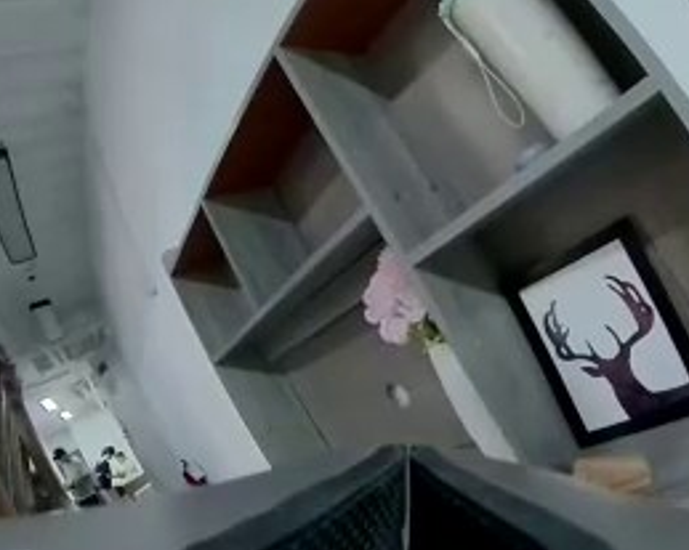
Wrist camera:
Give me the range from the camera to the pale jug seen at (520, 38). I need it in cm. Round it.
~27 centimeters.
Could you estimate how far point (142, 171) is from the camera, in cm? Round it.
~140 centimeters.
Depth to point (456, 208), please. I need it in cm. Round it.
~44 centimeters.
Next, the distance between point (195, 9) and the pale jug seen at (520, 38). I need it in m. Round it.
~0.81 meters.
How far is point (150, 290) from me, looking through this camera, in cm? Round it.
~187 centimeters.
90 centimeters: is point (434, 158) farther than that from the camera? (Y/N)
N.
